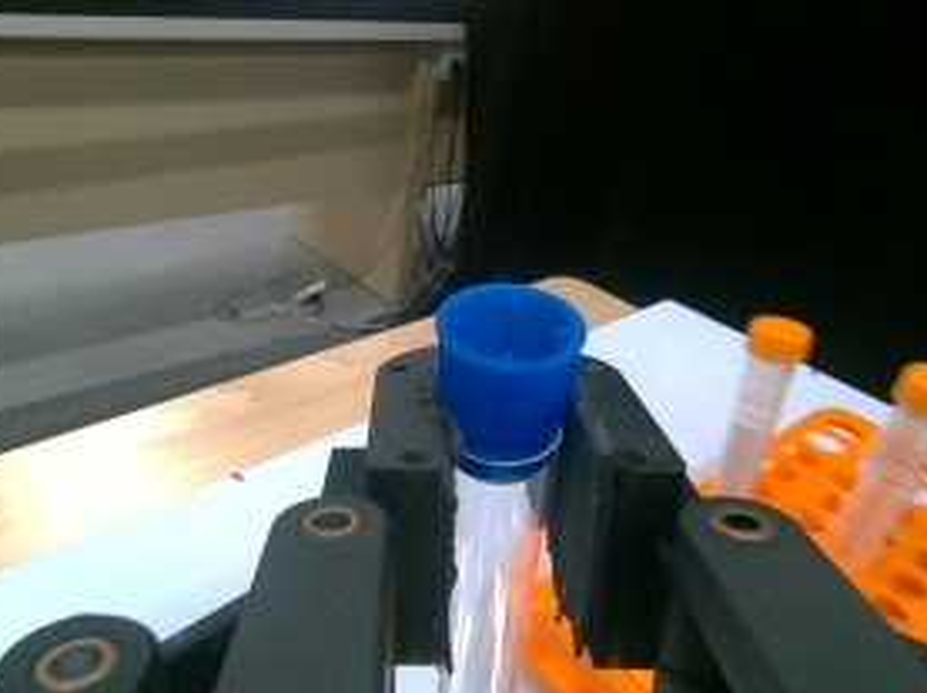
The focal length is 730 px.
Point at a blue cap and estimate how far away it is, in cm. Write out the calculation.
Pixel: (510, 326)
Opposite edges: (510, 286), (510, 463)
Span in the image = 463 - 286 = 177 px
Physical span ≈ 2.1 cm
Distance from the camera = focal length × physical span / span in the image = 730 × 2.1 / 177 = 8.7 cm
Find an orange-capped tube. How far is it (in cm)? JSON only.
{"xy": [781, 336], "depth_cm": 26.6}
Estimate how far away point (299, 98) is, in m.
1.55
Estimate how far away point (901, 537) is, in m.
0.30
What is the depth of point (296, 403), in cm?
45.2
